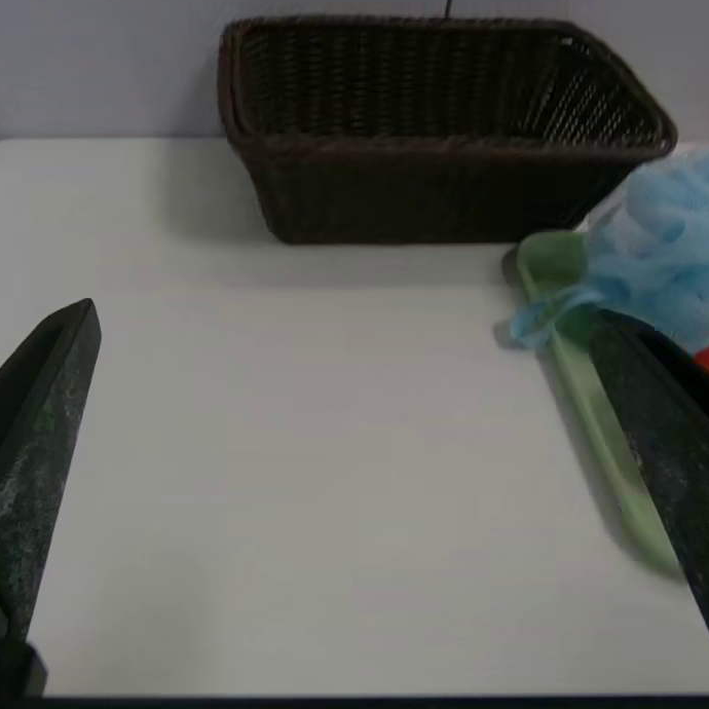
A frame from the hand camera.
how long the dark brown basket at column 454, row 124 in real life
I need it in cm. 28.6
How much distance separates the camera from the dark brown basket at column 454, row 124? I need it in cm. 57.1
